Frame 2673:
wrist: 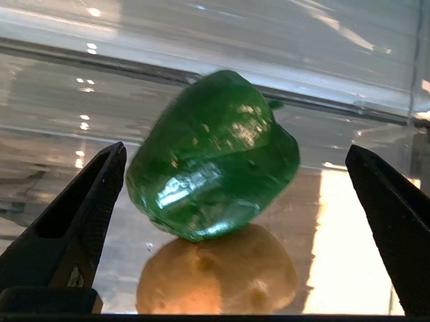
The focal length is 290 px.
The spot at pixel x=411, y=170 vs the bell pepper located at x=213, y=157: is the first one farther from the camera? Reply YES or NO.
YES

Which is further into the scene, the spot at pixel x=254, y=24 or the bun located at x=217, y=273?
The spot at pixel x=254, y=24 is the farther one.

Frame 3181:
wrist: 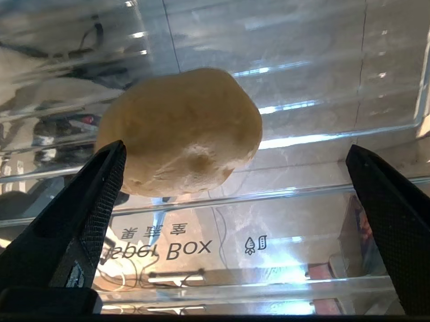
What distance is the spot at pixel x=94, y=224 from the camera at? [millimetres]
83 millimetres, roughly.

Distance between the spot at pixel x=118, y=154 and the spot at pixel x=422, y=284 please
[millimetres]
Close to 104 millimetres.

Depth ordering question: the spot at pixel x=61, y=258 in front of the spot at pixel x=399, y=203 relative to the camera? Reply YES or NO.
YES

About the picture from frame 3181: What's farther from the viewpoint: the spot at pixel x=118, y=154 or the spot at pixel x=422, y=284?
The more distant is the spot at pixel x=118, y=154.

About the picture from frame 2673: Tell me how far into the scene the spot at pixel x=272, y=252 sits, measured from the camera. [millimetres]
The depth is 159 millimetres.

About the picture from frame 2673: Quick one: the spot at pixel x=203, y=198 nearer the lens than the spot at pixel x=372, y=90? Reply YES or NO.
YES

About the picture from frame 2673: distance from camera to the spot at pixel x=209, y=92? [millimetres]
Depth: 137 millimetres.

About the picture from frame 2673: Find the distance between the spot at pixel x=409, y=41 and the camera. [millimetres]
Close to 259 millimetres.

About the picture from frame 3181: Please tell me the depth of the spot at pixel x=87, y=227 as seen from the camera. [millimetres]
77 millimetres from the camera.

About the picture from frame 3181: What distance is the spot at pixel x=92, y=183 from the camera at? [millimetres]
It's roughly 89 millimetres from the lens.

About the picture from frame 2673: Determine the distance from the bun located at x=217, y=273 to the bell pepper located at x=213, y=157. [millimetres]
Looks like 62 millimetres.

